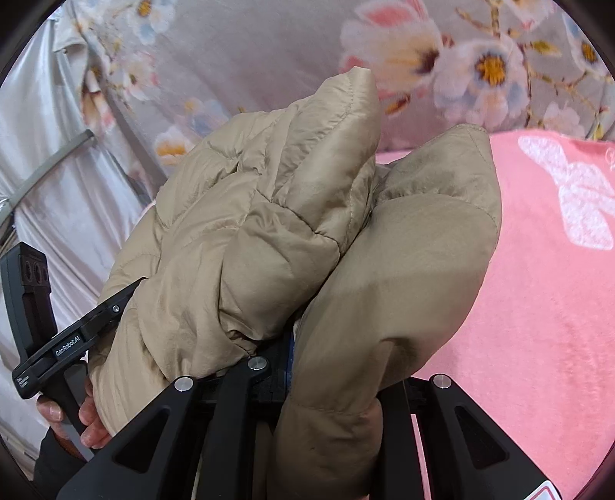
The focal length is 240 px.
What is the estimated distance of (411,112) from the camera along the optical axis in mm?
329

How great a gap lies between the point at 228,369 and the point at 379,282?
2.42 inches

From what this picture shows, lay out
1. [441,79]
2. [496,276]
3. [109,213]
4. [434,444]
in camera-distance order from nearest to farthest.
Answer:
[434,444] < [496,276] < [441,79] < [109,213]

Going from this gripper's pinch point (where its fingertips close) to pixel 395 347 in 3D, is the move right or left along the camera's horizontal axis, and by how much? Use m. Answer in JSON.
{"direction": "right", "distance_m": 0.020}

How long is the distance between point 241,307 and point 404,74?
0.395 metres

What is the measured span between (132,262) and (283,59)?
370 millimetres

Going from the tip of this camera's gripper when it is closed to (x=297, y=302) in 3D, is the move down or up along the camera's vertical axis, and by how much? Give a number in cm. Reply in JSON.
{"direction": "up", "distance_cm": 2.1}

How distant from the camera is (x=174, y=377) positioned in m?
0.077

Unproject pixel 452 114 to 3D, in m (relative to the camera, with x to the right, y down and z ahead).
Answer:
(0.257, -0.256, 0.309)

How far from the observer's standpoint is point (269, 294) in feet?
0.264

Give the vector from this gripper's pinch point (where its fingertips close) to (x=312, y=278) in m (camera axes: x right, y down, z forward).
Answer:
(0.000, -0.030, -0.047)

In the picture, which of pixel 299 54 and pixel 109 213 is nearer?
pixel 299 54

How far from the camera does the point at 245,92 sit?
36.6cm

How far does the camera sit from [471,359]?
15.2cm

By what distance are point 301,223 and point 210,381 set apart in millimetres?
68

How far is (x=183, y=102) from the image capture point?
0.403 metres

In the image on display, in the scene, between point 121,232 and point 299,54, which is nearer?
point 299,54

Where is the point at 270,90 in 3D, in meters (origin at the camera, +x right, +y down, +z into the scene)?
(-0.070, -0.309, 0.354)

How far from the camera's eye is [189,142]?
1.706ft

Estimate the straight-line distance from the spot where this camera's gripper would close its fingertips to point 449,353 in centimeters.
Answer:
13.2

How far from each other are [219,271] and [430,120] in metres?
0.433

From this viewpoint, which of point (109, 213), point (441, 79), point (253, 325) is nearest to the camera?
point (253, 325)

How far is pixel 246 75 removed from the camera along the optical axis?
13.01 inches

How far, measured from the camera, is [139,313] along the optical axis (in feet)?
0.317

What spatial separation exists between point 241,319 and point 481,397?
18.9 cm

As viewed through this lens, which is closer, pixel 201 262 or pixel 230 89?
pixel 201 262

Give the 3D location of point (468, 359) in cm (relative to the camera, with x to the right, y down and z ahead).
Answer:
(13.4, 8.5, 15.3)
